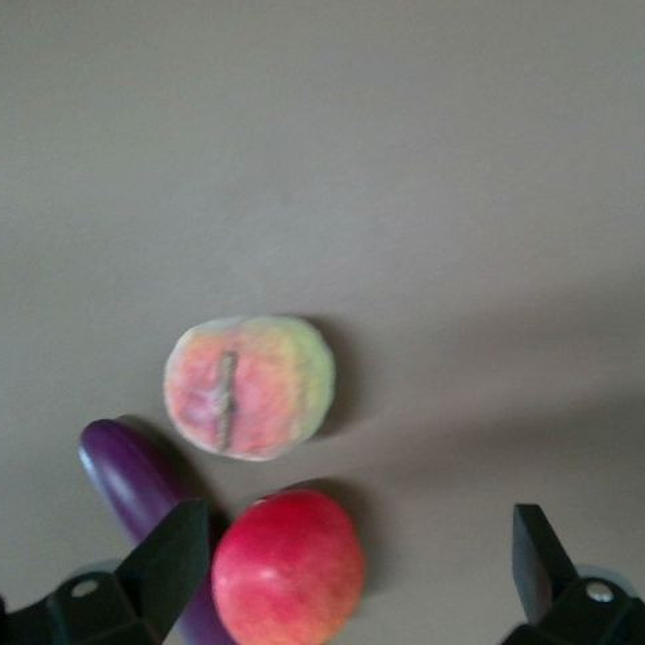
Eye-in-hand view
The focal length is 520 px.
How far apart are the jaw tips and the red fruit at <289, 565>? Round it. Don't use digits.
eleven centimetres
